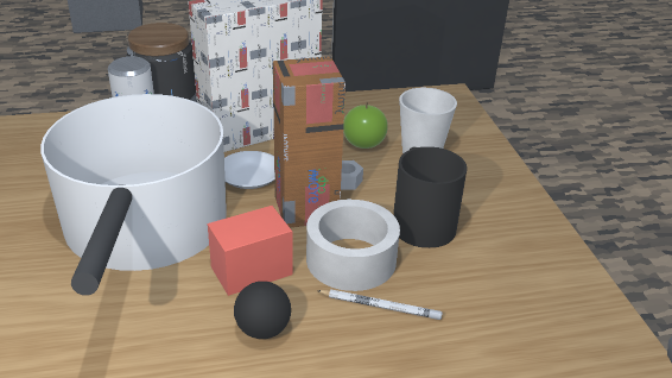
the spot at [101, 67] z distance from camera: 2746 mm
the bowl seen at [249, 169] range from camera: 953 mm
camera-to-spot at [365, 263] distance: 755 mm
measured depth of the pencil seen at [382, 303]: 751 mm
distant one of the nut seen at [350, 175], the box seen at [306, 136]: The nut
